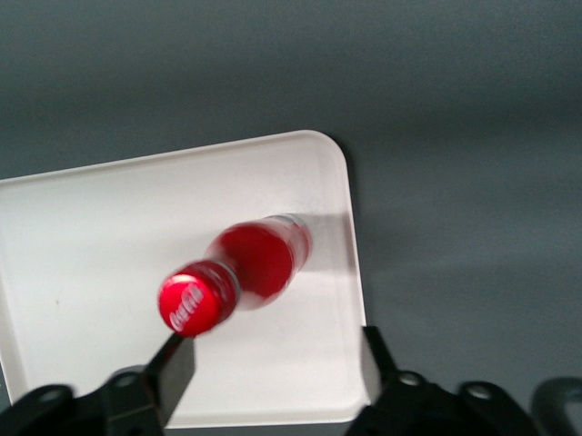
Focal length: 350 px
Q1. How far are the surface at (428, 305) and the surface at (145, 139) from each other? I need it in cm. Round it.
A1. 30 cm

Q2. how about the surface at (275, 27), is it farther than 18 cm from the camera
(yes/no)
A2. yes

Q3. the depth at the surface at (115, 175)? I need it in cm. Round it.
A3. 33 cm

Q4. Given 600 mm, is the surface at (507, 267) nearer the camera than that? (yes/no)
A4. yes

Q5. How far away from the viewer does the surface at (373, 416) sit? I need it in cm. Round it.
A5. 8 cm

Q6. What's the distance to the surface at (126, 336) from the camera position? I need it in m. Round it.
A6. 0.35 m

